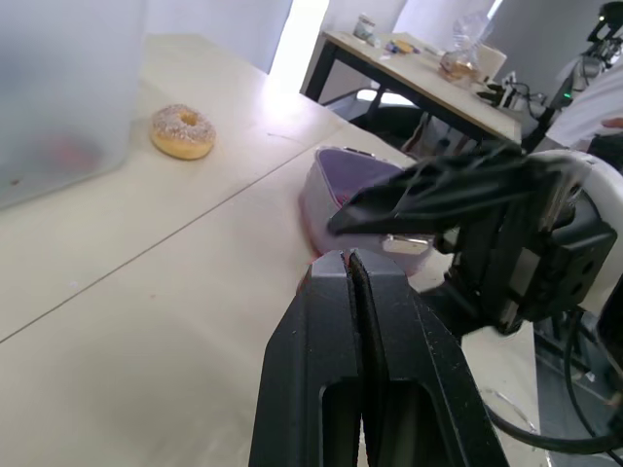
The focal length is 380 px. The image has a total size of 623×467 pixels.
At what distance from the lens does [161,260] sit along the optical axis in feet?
1.093

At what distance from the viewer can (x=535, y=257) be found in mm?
130

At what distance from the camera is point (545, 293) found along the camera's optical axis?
0.439ft

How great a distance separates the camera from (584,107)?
1161 mm

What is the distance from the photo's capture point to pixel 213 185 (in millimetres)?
440

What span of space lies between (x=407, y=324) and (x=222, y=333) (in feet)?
0.852

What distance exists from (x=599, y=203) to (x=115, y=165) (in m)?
0.404

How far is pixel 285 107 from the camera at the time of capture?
69.5 cm

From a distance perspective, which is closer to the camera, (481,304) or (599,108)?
(481,304)

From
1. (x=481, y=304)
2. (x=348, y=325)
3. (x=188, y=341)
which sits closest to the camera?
(x=348, y=325)

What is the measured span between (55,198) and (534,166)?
1.211ft

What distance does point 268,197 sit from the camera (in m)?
0.463

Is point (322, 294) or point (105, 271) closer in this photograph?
point (322, 294)

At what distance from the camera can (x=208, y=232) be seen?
0.382m

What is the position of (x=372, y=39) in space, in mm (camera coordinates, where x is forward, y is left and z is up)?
(1457, -231, 749)

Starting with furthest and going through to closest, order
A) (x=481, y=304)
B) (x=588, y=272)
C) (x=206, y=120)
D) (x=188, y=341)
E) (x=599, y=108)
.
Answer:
(x=599, y=108) → (x=206, y=120) → (x=188, y=341) → (x=481, y=304) → (x=588, y=272)

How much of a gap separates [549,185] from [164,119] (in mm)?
418

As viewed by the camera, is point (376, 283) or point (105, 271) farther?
point (105, 271)

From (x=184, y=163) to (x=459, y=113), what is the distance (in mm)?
1055

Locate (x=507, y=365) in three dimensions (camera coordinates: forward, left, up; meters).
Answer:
(0.408, -0.210, -0.140)

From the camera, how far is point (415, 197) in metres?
0.120

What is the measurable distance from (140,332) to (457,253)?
226mm

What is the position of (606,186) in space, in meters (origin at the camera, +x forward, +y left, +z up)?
(0.132, -0.103, 0.017)
